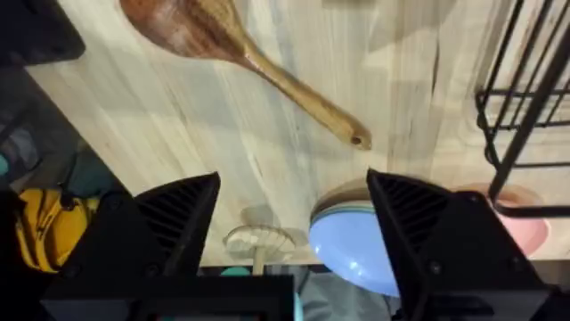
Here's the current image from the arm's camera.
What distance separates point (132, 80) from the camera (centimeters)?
~29 centimeters
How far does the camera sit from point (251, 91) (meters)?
~0.29 meters
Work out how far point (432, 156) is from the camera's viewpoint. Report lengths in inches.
~13 inches
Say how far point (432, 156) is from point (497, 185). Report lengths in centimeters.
~12 centimeters
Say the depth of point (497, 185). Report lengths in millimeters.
~215 millimeters
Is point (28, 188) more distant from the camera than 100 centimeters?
yes
